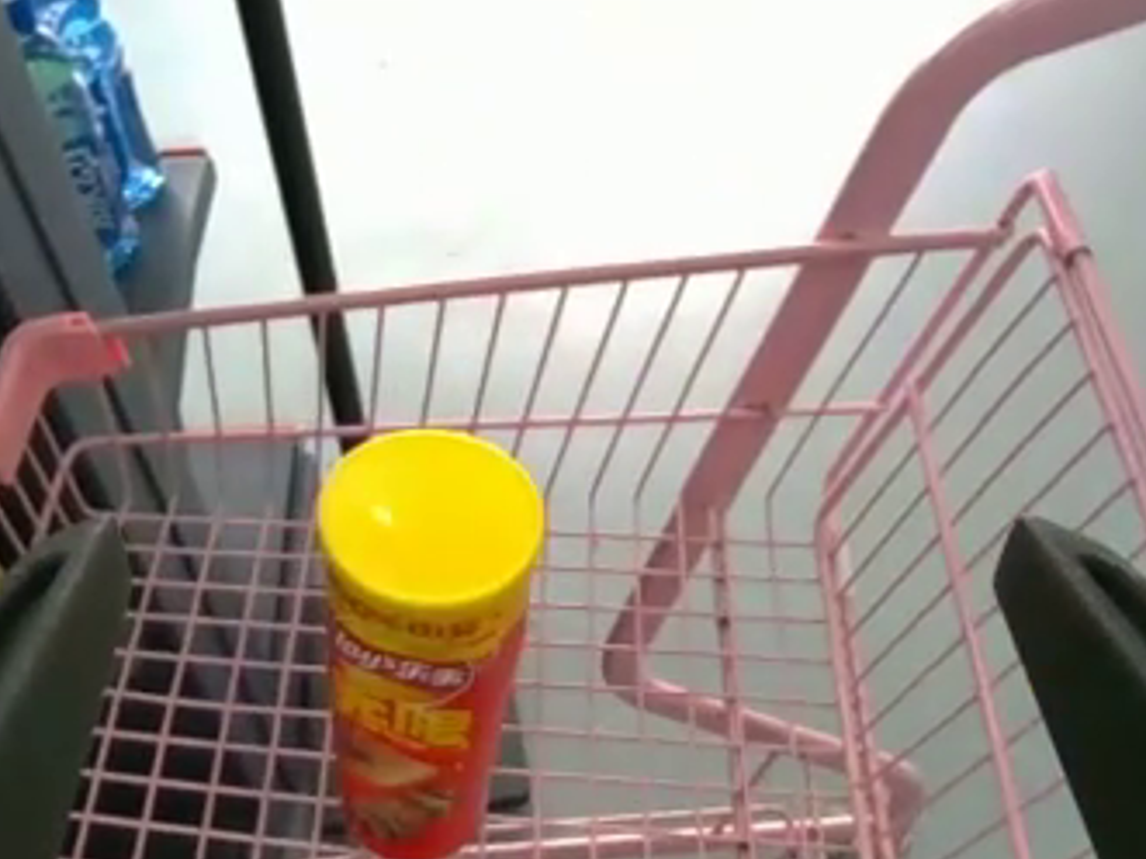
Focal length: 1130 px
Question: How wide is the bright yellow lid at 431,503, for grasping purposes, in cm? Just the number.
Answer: 6.5

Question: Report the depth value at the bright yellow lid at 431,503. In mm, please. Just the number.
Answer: 336

